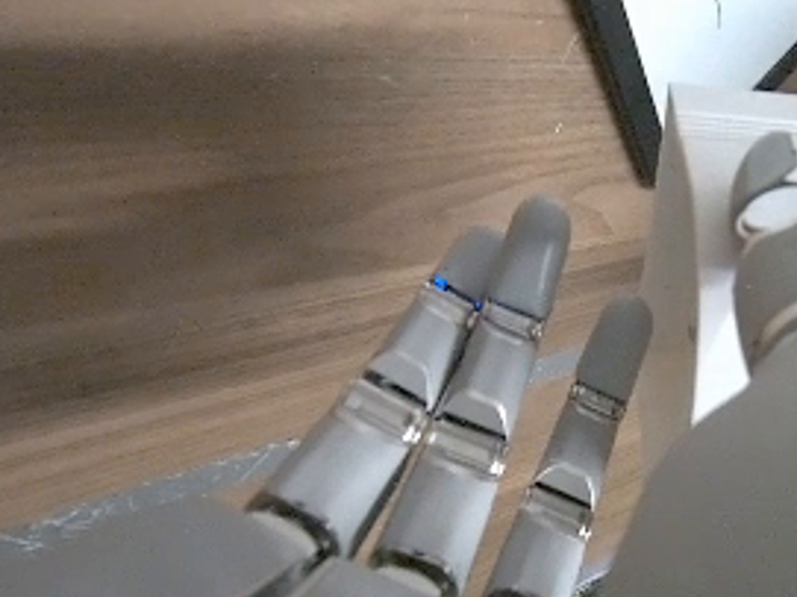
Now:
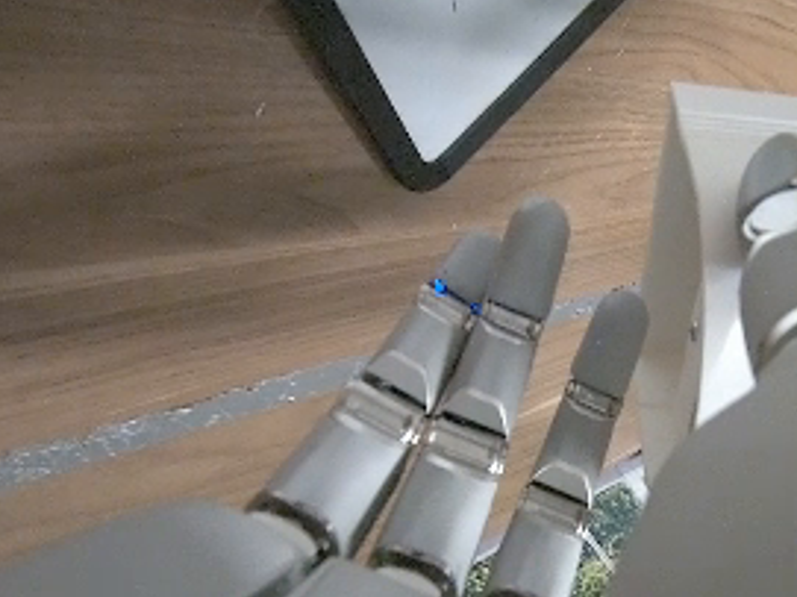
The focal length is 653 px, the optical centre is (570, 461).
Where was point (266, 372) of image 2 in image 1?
hidden
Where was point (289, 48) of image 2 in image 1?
[587, 73]
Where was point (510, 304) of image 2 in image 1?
moved
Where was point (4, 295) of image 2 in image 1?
[368, 290]
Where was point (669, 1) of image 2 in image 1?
out of view
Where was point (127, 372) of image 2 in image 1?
hidden
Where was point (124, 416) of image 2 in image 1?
hidden
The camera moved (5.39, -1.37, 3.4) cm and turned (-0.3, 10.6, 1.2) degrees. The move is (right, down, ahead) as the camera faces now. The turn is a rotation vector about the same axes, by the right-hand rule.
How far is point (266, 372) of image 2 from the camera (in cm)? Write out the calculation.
Same point in image 1: hidden, so can't triangulate
Estimated depth ≈ 31.9 cm
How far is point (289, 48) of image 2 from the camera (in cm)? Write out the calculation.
Same point in image 1: (587, 73)
Lens distortion: small, but non-square pixels can throw off triangulation
Estimated depth ≈ 23.3 cm
